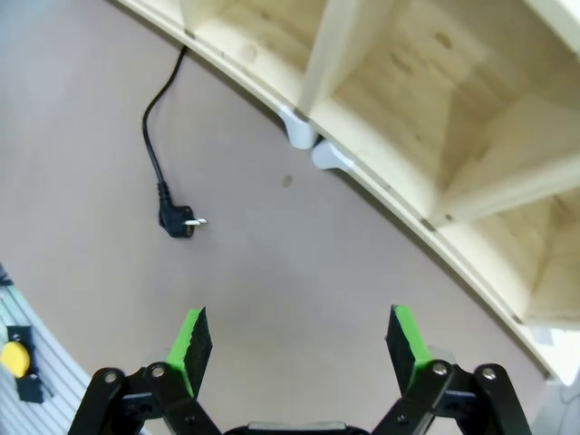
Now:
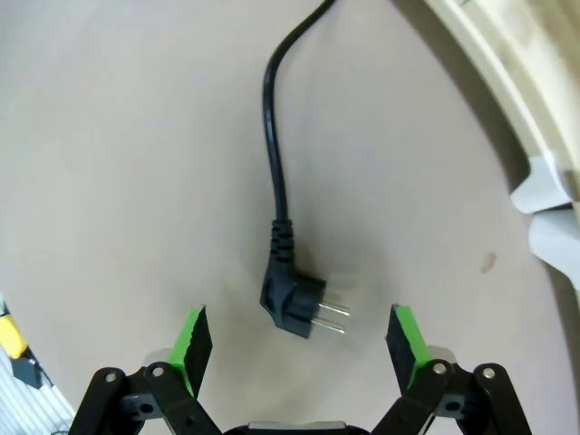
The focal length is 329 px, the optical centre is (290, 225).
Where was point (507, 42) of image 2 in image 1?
[241, 65]
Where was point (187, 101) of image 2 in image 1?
[111, 146]
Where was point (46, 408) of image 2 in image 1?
[49, 423]
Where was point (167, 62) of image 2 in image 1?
[98, 130]
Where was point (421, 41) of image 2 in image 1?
[220, 83]
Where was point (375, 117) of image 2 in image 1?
[200, 128]
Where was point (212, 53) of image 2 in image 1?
[119, 121]
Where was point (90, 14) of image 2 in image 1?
[52, 113]
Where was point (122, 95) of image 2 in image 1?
[78, 150]
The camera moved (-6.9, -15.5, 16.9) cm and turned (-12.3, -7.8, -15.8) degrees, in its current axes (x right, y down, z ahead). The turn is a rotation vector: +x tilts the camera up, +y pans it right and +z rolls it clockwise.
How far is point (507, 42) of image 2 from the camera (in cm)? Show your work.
In image 1: (241, 65)
Lens distortion: too large to triangulate
Depth: about 13.0 cm
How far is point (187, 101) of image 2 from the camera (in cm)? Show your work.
In image 1: (111, 146)
Lens distortion: too large to triangulate
Depth: about 19.9 cm
